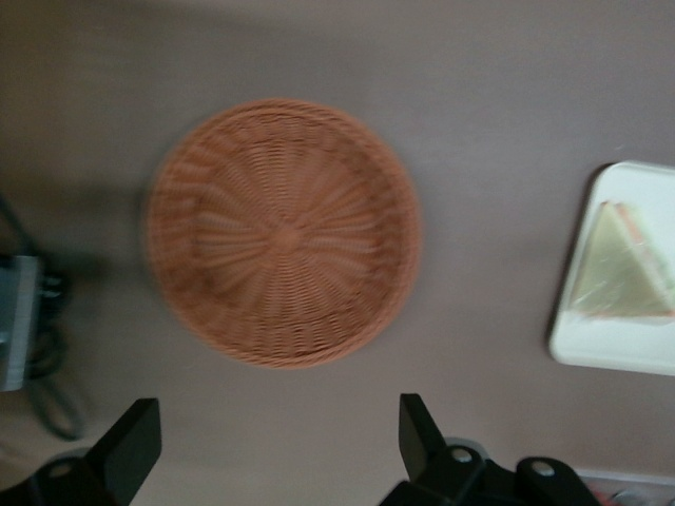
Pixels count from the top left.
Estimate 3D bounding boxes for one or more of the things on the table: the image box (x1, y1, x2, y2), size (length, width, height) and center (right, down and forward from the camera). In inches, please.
1. brown wicker basket: [148, 99, 421, 368]; [11.2, 11.1, 2.4]; [-2.3, -0.6, 18.4] in

